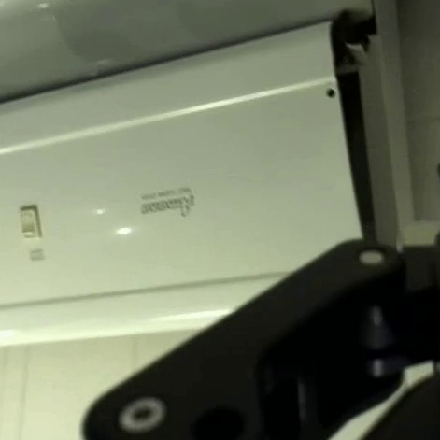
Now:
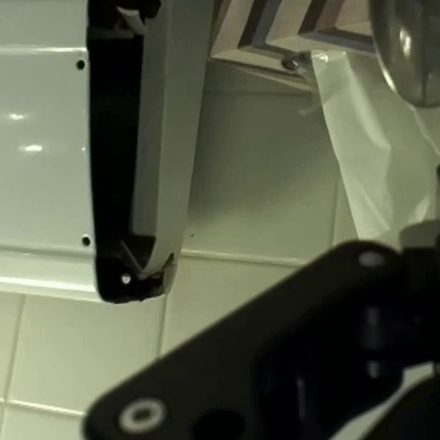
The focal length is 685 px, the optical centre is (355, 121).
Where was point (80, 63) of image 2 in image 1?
[330, 92]
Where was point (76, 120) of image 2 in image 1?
[333, 143]
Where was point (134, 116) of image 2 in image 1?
[367, 141]
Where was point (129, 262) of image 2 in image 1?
hidden
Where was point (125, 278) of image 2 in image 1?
hidden
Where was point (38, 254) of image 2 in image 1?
hidden
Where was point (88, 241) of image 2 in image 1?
hidden
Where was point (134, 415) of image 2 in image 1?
on the gripper
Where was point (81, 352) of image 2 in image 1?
hidden
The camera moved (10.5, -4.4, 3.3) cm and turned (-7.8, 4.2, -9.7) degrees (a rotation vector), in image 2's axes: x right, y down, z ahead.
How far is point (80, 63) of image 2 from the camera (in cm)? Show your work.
Match in image 1: (330, 92)
Lens distortion: small
Without the rotation = (330, 92) rotated by (7.8, -4.2, 9.7) degrees = (292, -11)
Parallax in x = 292 − 80 = 212 px
Pixels from centre = 292 − 355 = -63 px
Depth = (focal length × move right − pixels from centre × move ahead) / parallax = (685 × 10.5 − (-63) × 3.3) / 212 = (7192.5 − (-207.9)) / 212 = 7400.4 / 212 = 34.9 cm
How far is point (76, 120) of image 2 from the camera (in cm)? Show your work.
Match in image 1: (333, 143)
Lens distortion: small
Without the rotation = (333, 143) rotated by (7.8, -4.2, 9.7) degrees = (287, 41)
Parallax in x = 287 − 76 = 211 px
Pixels from centre = 287 − 355 = -68 px
Depth = (focal length × move right − pixels from centre × move ahead) / parallax = (685 × 10.5 − (-68) × 3.3) / 211 = (7192.5 − (-224.4)) / 211 = 7416.9 / 211 = 35.2 cm
